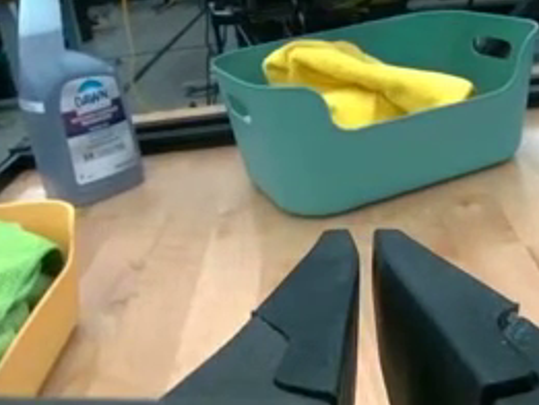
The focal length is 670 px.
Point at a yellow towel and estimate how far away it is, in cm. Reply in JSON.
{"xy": [370, 89], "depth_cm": 59.3}
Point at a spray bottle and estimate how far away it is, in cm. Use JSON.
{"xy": [77, 118], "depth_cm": 65.3}
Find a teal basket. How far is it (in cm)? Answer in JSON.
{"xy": [325, 168], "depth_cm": 54.4}
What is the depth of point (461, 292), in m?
0.081
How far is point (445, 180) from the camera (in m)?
0.608
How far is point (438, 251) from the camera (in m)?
0.492
